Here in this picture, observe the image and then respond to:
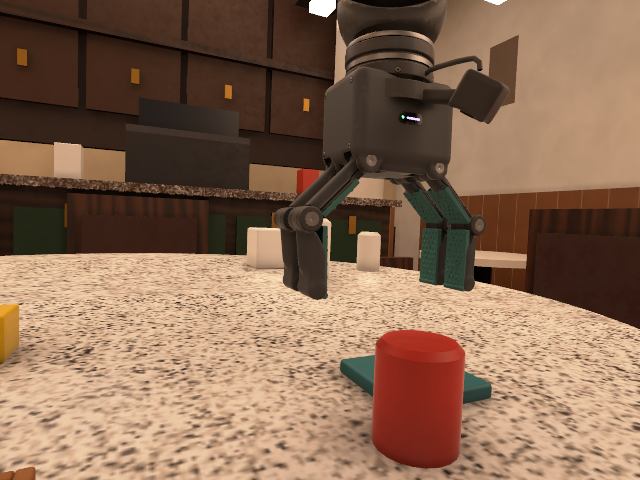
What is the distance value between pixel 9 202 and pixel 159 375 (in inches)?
61.40

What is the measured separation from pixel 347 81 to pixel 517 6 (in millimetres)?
3579

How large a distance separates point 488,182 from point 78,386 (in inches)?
134.56

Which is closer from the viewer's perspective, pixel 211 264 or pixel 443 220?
pixel 443 220

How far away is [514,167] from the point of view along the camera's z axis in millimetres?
3049

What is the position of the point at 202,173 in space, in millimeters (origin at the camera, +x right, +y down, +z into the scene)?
(-552, -312, 1871)

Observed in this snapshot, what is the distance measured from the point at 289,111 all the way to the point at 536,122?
70.41 inches

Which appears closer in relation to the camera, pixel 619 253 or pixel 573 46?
pixel 619 253

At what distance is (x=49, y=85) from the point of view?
6.842 feet

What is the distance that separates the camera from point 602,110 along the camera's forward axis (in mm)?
2476

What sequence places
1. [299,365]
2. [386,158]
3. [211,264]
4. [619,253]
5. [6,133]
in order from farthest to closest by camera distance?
[6,133] → [619,253] → [211,264] → [299,365] → [386,158]

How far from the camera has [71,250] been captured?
151.6 cm

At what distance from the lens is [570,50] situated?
2665mm

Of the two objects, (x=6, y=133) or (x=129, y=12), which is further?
(x=129, y=12)

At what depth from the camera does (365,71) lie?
250 millimetres

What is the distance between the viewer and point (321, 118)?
2.738 m

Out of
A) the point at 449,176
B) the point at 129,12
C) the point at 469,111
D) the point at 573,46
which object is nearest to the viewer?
the point at 469,111

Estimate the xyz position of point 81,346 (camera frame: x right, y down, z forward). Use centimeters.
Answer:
(-22.3, 10.0, 37.3)

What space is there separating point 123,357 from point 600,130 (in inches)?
117.31

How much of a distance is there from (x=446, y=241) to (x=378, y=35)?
0.536ft

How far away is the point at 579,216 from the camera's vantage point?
1.237 metres

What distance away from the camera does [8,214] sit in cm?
146.9

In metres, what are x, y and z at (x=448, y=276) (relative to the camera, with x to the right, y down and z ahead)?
(0.099, 0.028, 0.308)
